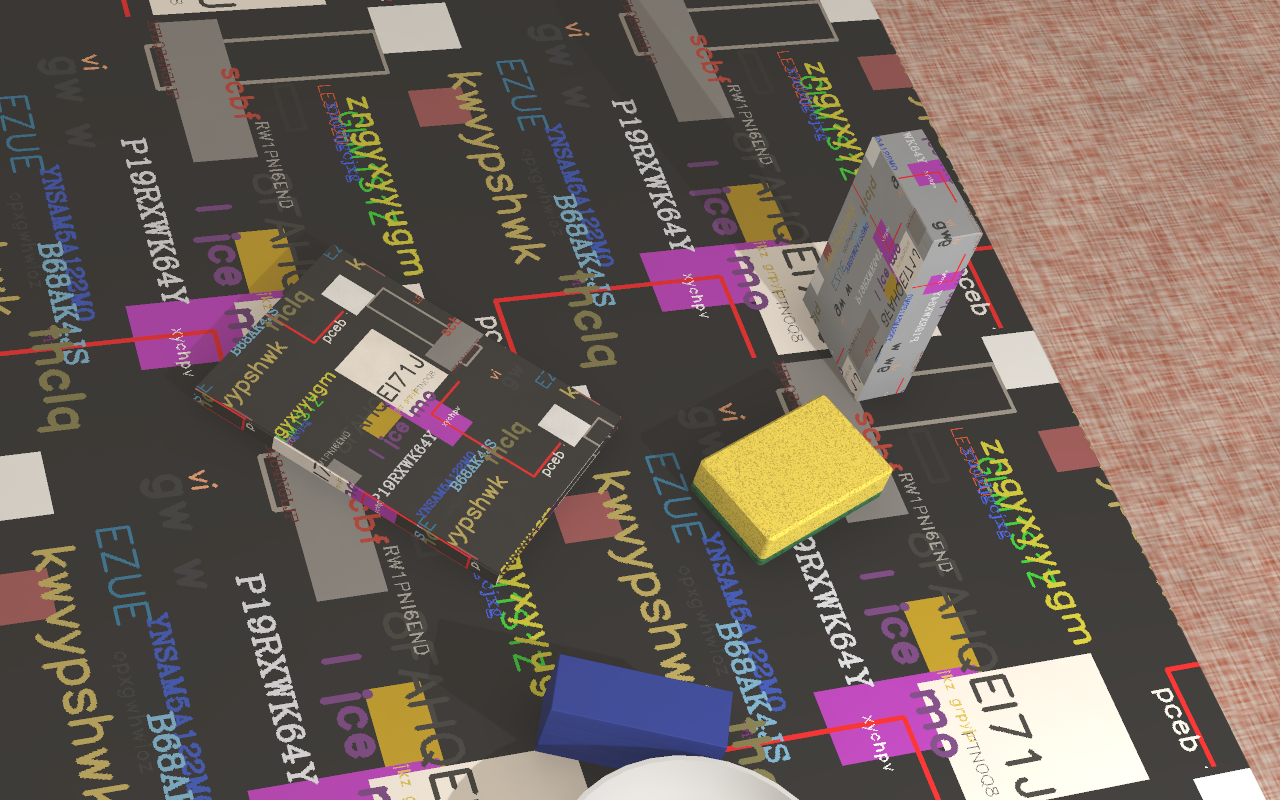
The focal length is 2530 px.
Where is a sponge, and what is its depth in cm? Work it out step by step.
Location: (790, 479)
Opposite edges: (761, 427), (821, 530)
Size in pixels = √((821 − 761)² + (530 − 427)²) = 119 px
Physical size ≈ 7.7 cm
Distance from the camera = focal length × physical size / size in pixels = 2530 × 7.7 / 119 = 163.7 cm
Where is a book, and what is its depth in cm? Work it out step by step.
Location: (409, 412)
Opposite edges: (261, 318), (559, 502)
Size in pixels = √((559 − 261)² + (502 − 318)²) = 350 px
Physical size ≈ 22.7 cm
Distance from the camera = focal length × physical size / size in pixels = 2530 × 22.7 / 350 = 164.1 cm
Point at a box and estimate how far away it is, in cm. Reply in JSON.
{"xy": [891, 264], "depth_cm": 162.3}
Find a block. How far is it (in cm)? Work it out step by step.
Location: (629, 715)
Opposite edges: (543, 701), (727, 741)
Size in pixels = √((727 − 543)² + (741 − 701)²) = 188 px
Physical size ≈ 10.8 cm
Distance from the camera = focal length × physical size / size in pixels = 2530 × 10.8 / 188 = 145.3 cm
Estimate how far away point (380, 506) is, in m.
1.552
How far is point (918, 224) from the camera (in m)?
1.584
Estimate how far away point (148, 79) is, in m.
1.733
